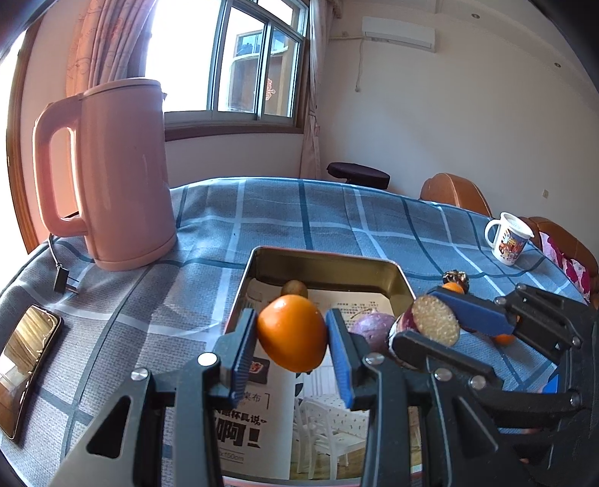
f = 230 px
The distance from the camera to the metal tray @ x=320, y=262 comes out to 23.4 centimetres.
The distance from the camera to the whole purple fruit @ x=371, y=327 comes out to 14.9 centimetres.
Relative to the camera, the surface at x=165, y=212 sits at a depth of 27.1 centimetres.
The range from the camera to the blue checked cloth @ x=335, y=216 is 37.8 centimetres.
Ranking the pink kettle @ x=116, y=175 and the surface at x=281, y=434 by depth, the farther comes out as the pink kettle @ x=116, y=175.
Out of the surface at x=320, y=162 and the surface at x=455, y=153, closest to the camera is the surface at x=455, y=153.
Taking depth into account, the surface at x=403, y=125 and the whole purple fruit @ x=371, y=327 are 254.0 centimetres apart.
